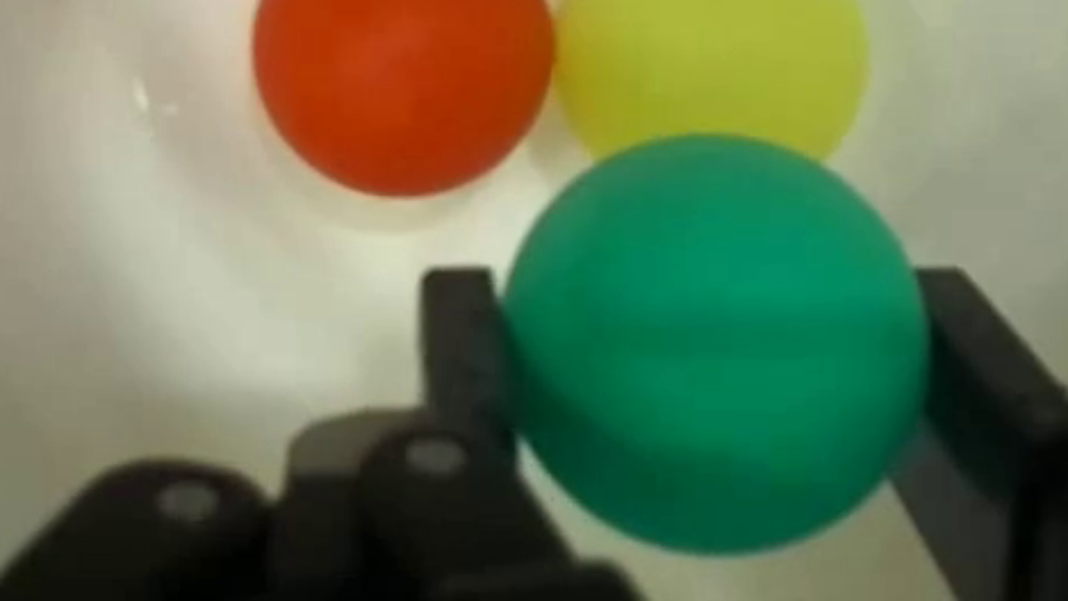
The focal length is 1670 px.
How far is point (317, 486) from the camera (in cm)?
13.1
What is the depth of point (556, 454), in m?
0.158
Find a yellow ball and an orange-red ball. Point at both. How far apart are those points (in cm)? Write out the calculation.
Yellow ball: at (720, 19), depth ~ 20.9 cm
Orange-red ball: at (406, 46), depth ~ 21.0 cm
Gap in the image plane ~ 3.9 cm
Depth gap = 21.0 - 20.9 = 0.1 cm
Total distance = sqrt(gap in the image plane**2 + depth gap**2) = sqrt(3.9**2 + 0.1**2) = 3.9 cm
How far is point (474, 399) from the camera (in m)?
0.138
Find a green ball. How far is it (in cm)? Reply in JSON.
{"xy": [711, 303], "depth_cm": 15.1}
